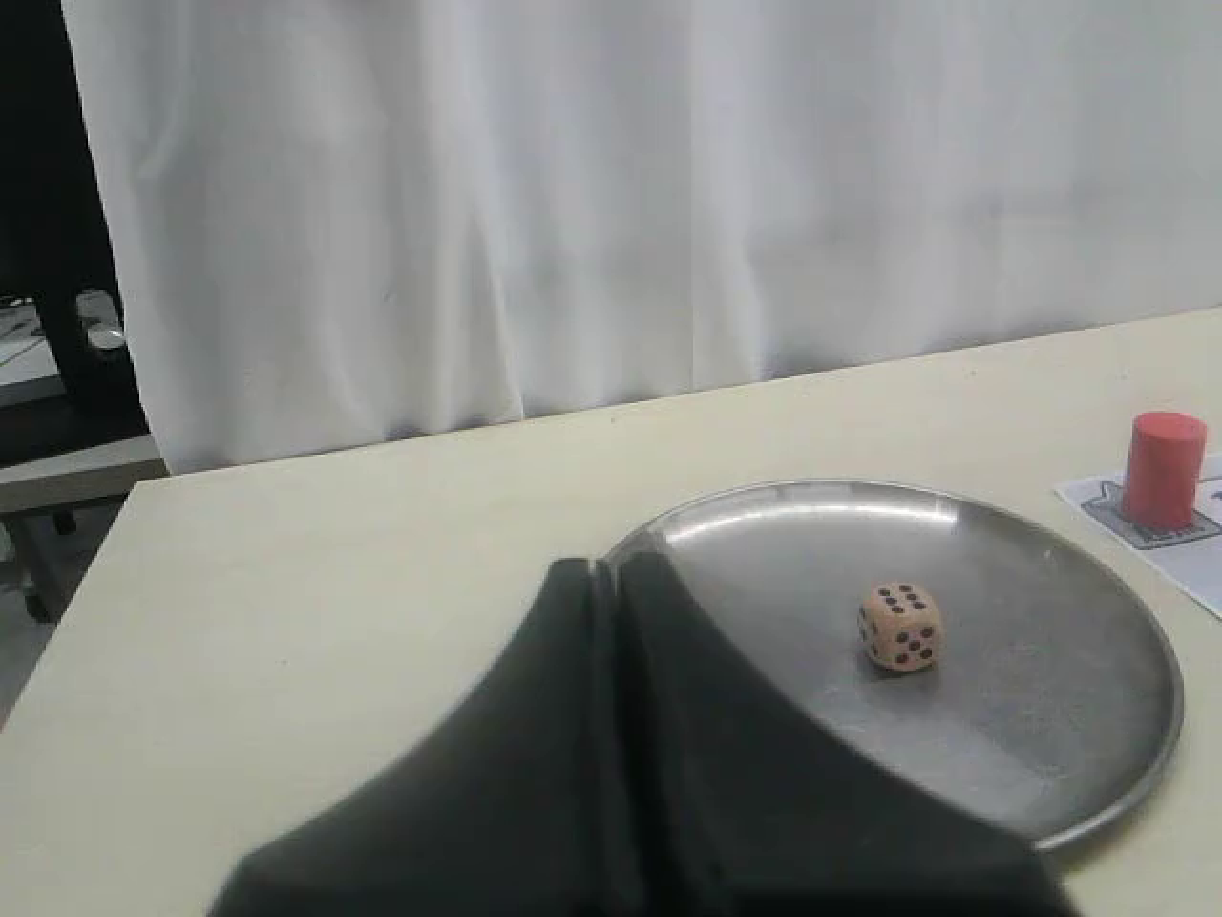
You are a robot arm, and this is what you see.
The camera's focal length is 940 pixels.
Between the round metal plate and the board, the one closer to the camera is the round metal plate.
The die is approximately 3 cm in width.
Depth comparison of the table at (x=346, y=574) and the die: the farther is the table.
